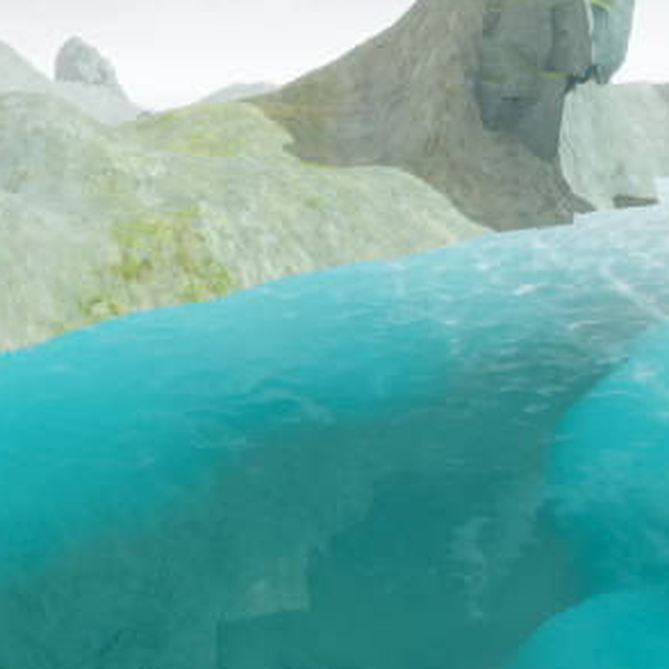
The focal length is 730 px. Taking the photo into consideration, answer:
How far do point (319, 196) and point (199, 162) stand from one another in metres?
6.77

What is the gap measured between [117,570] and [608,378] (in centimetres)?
1858

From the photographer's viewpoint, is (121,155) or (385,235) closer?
(121,155)

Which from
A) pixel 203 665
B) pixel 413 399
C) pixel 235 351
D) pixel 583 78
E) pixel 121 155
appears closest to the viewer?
pixel 203 665

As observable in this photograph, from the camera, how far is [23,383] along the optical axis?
22309mm

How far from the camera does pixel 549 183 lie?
49047mm

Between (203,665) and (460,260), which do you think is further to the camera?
(460,260)

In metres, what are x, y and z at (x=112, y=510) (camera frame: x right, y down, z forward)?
(-6.74, 5.32, 20.97)

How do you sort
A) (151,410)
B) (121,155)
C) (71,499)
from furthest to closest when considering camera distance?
1. (121,155)
2. (151,410)
3. (71,499)

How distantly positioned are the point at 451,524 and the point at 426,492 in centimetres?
158

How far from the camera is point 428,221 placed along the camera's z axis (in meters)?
41.1

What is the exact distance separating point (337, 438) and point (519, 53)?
29.7m

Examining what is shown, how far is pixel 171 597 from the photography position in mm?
20193

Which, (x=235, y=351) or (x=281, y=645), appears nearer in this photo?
(x=281, y=645)

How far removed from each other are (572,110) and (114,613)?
44928 millimetres

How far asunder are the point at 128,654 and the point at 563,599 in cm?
1150

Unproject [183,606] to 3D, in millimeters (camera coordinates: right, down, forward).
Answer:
(-4338, 7632, 19907)

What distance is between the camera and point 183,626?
1913 cm

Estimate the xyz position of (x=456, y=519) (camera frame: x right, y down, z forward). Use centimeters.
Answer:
(422, 696, 2868)

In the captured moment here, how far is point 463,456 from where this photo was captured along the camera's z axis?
101 feet

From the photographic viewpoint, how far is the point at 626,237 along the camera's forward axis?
5000 centimetres

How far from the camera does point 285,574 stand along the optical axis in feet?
72.7

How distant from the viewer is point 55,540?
770 inches
